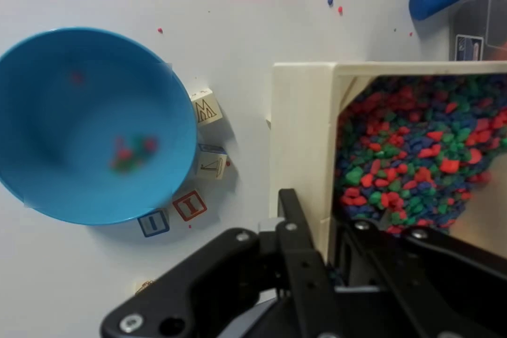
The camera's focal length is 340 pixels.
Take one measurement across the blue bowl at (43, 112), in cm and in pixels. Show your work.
Real span ≈ 17.1 cm
Edges: (86, 27), (86, 225)
Span in pixels = 225 - 27 = 198 px
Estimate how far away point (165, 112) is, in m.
0.361
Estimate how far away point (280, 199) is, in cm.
15.9
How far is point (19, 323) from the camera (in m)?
0.423
